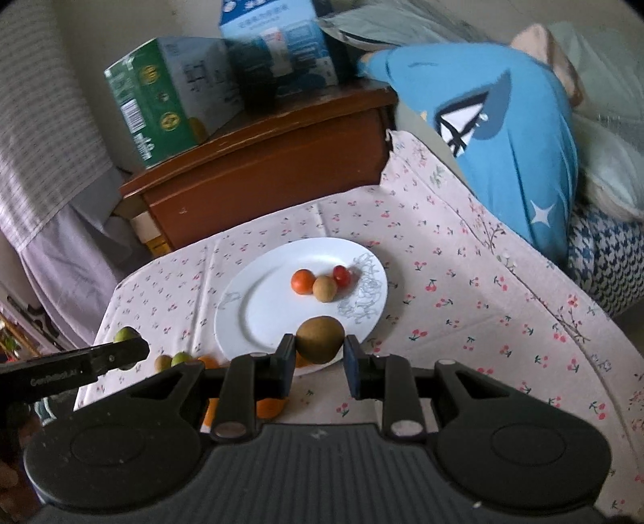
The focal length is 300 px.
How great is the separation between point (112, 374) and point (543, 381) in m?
0.506

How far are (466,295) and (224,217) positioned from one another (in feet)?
1.345

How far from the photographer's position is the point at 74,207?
1.679 feet

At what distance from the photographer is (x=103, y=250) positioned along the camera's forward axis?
58.3cm

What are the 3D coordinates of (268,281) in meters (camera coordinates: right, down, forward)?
(-0.064, 0.014, 0.380)

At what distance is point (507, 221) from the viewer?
217 mm

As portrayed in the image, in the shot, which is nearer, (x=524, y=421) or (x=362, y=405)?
(x=524, y=421)

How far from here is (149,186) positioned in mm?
435

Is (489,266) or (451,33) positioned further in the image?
(451,33)

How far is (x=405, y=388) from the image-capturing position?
0.244 feet

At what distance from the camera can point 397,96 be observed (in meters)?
0.391

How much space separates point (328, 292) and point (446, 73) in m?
0.258

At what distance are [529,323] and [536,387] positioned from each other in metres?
0.061

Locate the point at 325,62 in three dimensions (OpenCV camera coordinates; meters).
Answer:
(0.014, -0.425, 0.504)

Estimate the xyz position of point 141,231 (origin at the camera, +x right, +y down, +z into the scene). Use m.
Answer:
(-0.430, -0.096, 0.635)

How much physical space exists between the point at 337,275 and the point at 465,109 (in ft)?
0.717

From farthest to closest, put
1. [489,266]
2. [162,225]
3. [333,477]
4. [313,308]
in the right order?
[162,225]
[313,308]
[489,266]
[333,477]

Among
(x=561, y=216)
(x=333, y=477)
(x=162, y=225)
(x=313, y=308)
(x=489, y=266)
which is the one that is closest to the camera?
(x=333, y=477)

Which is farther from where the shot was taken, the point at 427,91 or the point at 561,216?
the point at 427,91

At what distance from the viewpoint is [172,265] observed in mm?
496

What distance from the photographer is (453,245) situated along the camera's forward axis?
1.075 ft

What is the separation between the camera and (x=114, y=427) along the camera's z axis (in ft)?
0.158

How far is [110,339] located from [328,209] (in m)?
0.418
